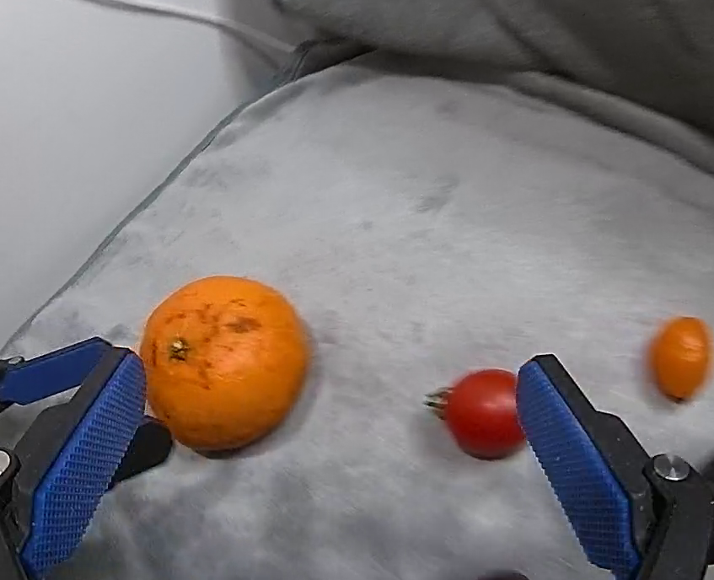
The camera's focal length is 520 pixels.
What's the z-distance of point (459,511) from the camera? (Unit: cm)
I'd estimate 17.1 cm.
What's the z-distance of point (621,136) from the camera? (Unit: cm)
I'd estimate 23.0 cm.
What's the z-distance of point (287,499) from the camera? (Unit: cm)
I'd estimate 19.3 cm.
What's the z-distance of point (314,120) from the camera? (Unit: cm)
I'd estimate 31.7 cm.
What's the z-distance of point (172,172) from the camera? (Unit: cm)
I'd estimate 34.9 cm.
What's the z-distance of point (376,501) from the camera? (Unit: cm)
I'd estimate 18.3 cm.
